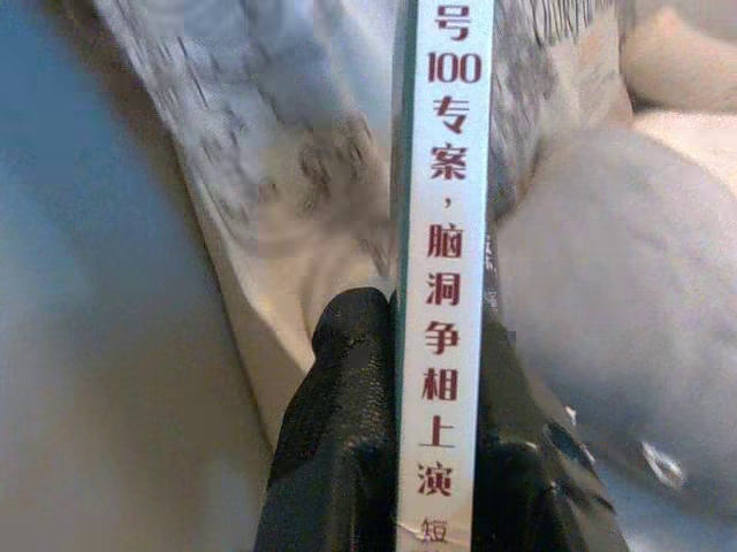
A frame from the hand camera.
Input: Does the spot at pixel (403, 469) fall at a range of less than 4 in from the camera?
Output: yep
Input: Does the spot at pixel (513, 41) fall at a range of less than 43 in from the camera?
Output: yep
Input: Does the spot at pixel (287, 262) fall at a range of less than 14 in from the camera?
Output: yep
